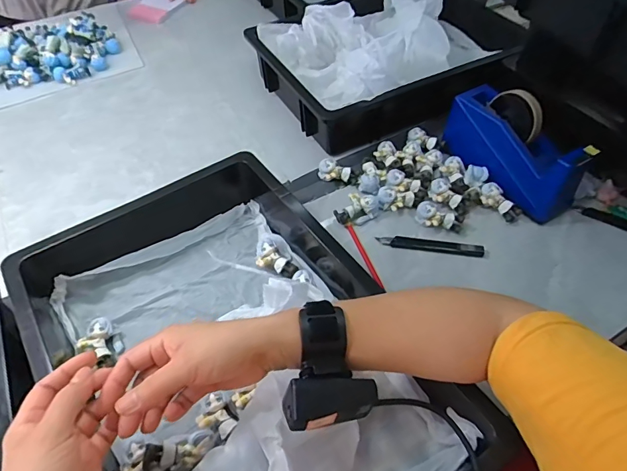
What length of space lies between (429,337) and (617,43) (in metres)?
0.39

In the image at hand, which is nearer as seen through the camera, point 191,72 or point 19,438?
point 19,438

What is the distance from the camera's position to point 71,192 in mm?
641

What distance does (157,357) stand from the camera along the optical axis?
331 mm

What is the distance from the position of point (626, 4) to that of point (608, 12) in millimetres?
28

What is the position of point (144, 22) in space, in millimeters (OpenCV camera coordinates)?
(-377, -476, 948)

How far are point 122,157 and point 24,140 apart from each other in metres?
0.18

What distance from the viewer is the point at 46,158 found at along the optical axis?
689 millimetres

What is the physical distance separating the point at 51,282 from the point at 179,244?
0.15m

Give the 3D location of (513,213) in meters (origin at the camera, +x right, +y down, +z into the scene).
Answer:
(0.260, -0.029, 0.552)

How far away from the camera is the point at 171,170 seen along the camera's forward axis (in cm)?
66.0

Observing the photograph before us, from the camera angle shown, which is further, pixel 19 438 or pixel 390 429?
pixel 390 429

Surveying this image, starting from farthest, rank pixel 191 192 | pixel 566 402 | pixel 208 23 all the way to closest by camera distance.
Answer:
pixel 208 23, pixel 191 192, pixel 566 402

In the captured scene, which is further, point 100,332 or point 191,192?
point 191,192

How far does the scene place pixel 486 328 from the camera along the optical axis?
1.104 feet

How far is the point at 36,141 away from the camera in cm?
71.6

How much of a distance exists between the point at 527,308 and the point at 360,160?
357 millimetres

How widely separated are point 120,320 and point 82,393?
0.19 metres

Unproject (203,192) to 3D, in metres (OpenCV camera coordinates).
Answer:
(-0.153, -0.059, 0.587)

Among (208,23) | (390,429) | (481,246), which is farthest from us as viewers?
(208,23)

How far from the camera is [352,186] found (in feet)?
2.02

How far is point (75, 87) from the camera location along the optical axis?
79.9 cm

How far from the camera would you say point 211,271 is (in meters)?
0.54
